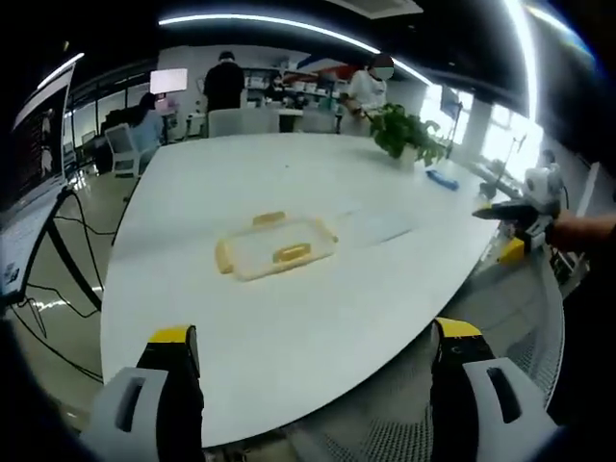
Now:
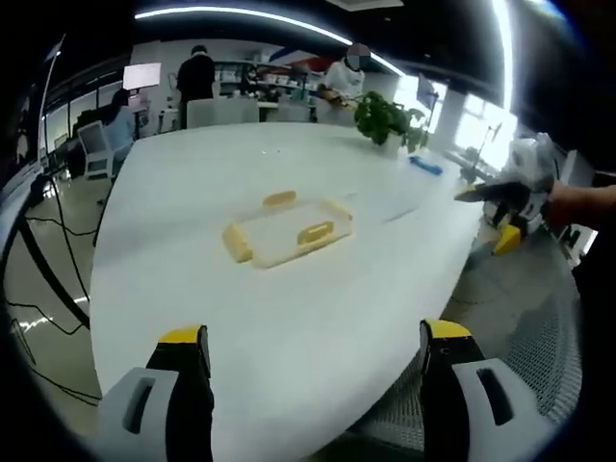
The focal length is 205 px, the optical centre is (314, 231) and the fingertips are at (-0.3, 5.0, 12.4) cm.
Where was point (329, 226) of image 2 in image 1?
[306, 248]
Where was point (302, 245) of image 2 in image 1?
[278, 264]
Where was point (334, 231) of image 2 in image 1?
[312, 252]
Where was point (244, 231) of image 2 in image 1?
[230, 247]
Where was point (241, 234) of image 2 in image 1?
[227, 249]
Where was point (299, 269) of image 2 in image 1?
[275, 285]
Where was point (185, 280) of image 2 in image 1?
[178, 284]
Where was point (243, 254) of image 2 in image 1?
[225, 267]
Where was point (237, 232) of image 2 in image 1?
[224, 247]
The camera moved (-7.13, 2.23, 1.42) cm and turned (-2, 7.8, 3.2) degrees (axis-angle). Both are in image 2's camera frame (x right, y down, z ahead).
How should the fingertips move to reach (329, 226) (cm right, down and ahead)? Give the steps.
Same point in image 1: (306, 248)
Lens distortion: small
Without the rotation = (306, 248) rotated by (2, -7.8, -3.2) degrees = (279, 242)
Parallax in x = 279 - 329 = -50 px
Pixels from centre = 279 - 314 = -35 px
Depth = (focal length * move right - pixels from centre * move ahead) / parallax = (205 * (-7.13) - (-35) * 1.42) / (-50) = (-1461.65 - (-49.7)) / (-50) = -1411.95 / (-50) = 28.2 cm
Right of the camera = (x - centre x) * depth / focal length = (329 - 314) * 28.2 / 205 = 2.1 cm
Down from the camera = (y - centre y) * depth / focal length = (226 - 231) * 28.2 / 205 = -0.7 cm
Offset = (right, down, depth) - fingertips = (2.1, -0.7, 28.2) - (-0.3, 5.0, 12.4) = (2.4, -5.7, 15.8) cm
Between the fingers? no
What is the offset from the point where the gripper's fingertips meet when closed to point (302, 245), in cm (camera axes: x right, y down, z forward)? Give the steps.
Same point in image 1: (278, 264)
Lens distortion: small
Without the rotation = (278, 264) rotated by (2, -7.8, -3.2) degrees = (250, 260)
Parallax in x = 250 - 302 = -52 px
Pixels from centre = 250 - 314 = -64 px
Depth = (focal length * move right - pixels from centre * move ahead) / parallax = (205 * (-7.13) - (-64) * 1.42) / (-52) = (-1461.65 - (-90.88)) / (-52) = -1370.77 / (-52) = 26.4 cm
Right of the camera = (x - centre x) * depth / focal length = (302 - 314) * 26.4 / 205 = -1.5 cm
Down from the camera = (y - centre y) * depth / focal length = (245 - 231) * 26.4 / 205 = 1.8 cm
Offset = (right, down, depth) - fingertips = (-1.5, 1.8, 26.4) - (-0.3, 5.0, 12.4) = (-1.2, -3.2, 14.0) cm
Between the fingers? no
